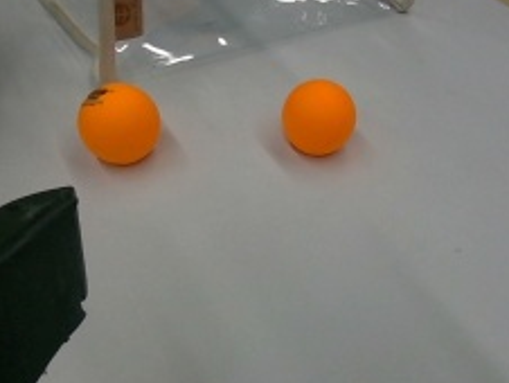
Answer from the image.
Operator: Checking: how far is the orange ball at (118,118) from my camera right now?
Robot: Its depth is about 0.229 metres.
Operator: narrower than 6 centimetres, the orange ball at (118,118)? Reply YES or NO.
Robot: YES
